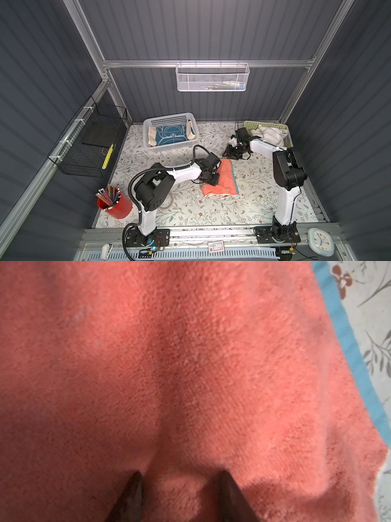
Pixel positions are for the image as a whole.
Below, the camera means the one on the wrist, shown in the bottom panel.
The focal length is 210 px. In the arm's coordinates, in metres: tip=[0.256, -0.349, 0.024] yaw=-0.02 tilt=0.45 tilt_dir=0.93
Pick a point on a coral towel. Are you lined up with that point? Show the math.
Coral towel: pixel (172, 340)
Where the gripper would land: (178, 486)
Offset right in the image ≈ -0.002 m
Offset up in the image ≈ 0.061 m
Image right, in the arm's axes = (cos(yaw), sin(yaw)) = (cos(-0.02), sin(-0.02)) = (1.000, -0.020)
Image up, in the arm's axes = (-sin(yaw), cos(yaw)) = (0.020, 1.000)
Move = offset right × image right + offset up × image up = -0.002 × (1.000, -0.020) + 0.061 × (0.020, 1.000) = (-0.001, 0.061) m
Target = tip + move = (0.256, -0.349) + (-0.001, 0.061) = (0.255, -0.288) m
Length of the move = √((-0.001)² + 0.061²) = 0.061 m
Lined up (within 0.02 m)? 0.061 ≥ 0.02, so no
